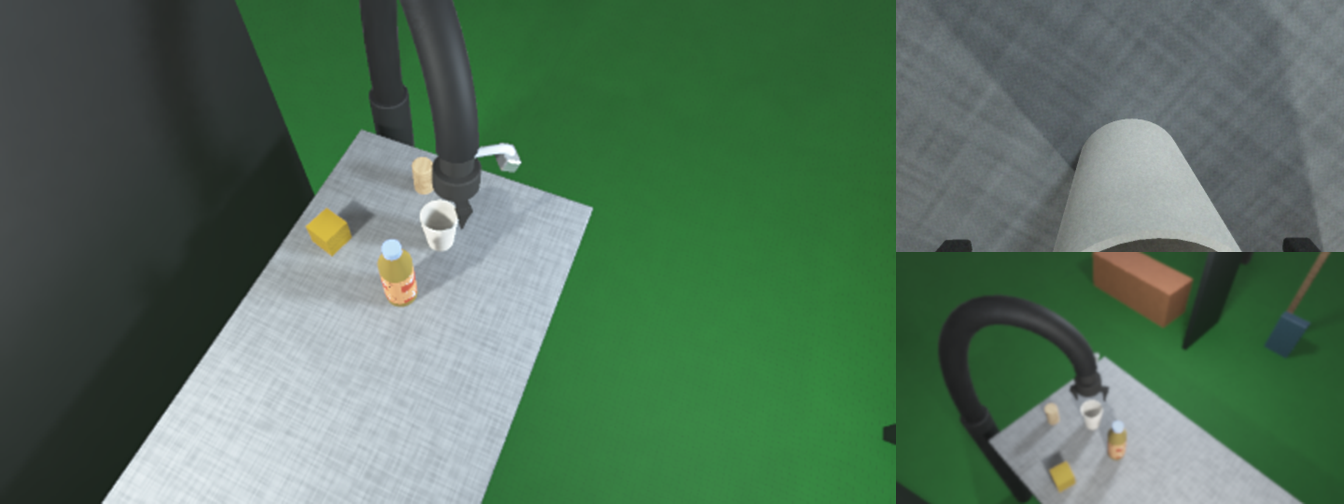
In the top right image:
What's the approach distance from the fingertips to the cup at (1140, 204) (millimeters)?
16 millimeters or so.

